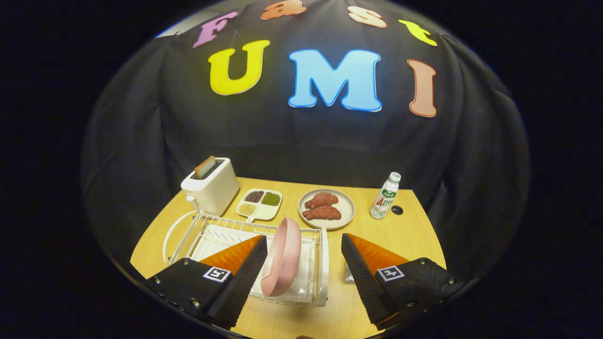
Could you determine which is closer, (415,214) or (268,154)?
(415,214)

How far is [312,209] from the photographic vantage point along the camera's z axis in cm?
52.5

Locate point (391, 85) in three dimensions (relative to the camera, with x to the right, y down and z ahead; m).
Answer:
(0.314, -0.383, 0.409)

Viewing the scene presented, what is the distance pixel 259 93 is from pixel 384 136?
534mm

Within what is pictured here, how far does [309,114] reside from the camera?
0.547 meters

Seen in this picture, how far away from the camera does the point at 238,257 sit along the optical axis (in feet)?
0.311

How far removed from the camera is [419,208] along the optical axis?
514 millimetres

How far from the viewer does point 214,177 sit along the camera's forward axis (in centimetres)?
45.5

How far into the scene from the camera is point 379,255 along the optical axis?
0.093 m

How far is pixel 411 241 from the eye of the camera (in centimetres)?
37.7

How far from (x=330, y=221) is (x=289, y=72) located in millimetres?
643

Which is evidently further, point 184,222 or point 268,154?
point 268,154

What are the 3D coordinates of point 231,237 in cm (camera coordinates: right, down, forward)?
(-23.2, 21.6, 39.9)

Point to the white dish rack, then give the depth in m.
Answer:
(207, 233), 0.396 m

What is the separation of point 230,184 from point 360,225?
0.518 m

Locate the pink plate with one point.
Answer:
[282, 256]

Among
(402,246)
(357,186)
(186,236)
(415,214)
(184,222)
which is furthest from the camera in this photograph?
(357,186)

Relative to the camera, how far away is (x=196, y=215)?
0.463m

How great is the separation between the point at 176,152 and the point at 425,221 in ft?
4.280
